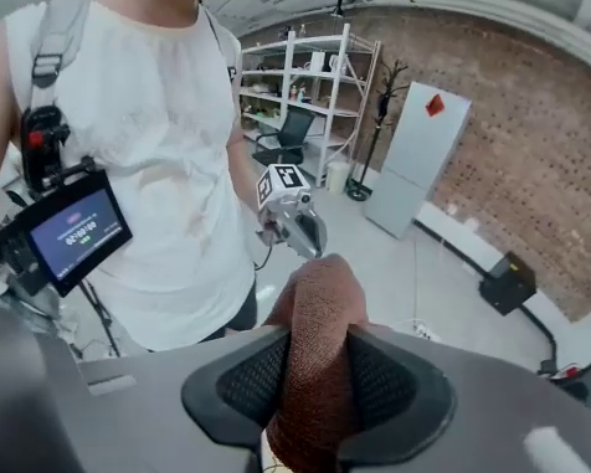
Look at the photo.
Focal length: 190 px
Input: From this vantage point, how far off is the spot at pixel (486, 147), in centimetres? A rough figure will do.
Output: 121 centimetres
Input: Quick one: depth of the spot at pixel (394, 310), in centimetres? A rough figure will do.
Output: 135 centimetres
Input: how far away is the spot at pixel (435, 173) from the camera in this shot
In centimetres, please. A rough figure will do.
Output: 133 centimetres
